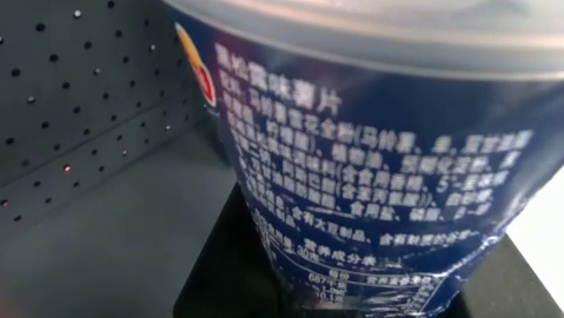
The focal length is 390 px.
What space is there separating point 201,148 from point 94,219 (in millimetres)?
126

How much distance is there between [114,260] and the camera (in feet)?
1.184

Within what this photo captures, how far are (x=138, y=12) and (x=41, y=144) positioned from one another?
0.419ft

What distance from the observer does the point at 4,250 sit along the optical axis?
34.5 centimetres

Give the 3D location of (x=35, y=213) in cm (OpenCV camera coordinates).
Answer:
(-21.1, 4.7, 34.9)

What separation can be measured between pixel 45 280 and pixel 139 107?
166 mm

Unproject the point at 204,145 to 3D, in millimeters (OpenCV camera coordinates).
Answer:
(-86, -15, 441)

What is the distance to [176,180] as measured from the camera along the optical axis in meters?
0.412

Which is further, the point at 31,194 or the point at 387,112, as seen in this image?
the point at 31,194

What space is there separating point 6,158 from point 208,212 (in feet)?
0.570

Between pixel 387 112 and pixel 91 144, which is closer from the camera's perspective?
pixel 387 112

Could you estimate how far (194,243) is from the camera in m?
0.383

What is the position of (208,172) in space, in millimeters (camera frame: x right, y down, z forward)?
(-78, 14, 426)

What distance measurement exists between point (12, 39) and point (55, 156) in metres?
0.105

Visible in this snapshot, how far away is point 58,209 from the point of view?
370 millimetres

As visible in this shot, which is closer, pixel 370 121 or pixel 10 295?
pixel 370 121

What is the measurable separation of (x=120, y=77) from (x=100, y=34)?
44 millimetres

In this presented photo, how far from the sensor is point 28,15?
25.5 cm

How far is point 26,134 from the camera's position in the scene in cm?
30.1

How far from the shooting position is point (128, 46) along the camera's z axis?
0.320 metres

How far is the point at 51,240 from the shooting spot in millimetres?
357
